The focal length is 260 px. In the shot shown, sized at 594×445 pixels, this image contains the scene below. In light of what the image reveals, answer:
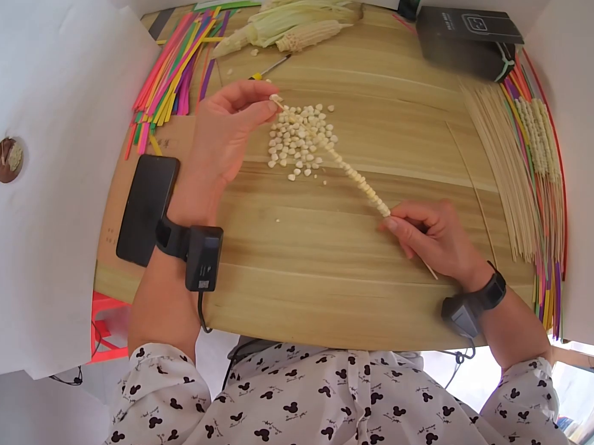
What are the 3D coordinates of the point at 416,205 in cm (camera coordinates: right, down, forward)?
(13.2, -1.8, 26.7)

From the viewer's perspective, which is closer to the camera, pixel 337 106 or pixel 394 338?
pixel 394 338

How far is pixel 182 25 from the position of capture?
372 mm

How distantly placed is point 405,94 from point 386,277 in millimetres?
275

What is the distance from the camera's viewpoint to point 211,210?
0.28m

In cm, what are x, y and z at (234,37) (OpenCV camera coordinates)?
(-9.8, -30.9, 34.8)

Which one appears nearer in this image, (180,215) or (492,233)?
(180,215)

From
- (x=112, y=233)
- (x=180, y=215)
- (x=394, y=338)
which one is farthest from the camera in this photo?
(x=112, y=233)

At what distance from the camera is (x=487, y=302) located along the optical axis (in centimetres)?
25.2

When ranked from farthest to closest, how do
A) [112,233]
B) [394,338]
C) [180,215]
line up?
1. [112,233]
2. [394,338]
3. [180,215]

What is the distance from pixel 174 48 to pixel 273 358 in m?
0.57

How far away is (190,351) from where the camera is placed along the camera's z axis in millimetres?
285

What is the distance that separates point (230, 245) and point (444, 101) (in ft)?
1.30

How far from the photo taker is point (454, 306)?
26.6 centimetres

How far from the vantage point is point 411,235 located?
0.876ft

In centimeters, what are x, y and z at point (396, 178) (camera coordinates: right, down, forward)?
(13.5, -5.8, 33.5)

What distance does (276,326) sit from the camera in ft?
1.02

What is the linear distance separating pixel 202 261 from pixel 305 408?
0.18 metres

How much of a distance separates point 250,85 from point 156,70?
0.25 m

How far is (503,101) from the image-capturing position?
33.3 cm

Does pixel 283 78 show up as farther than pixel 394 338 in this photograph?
Yes

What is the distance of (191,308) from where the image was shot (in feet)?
0.91

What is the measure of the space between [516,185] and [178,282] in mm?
506
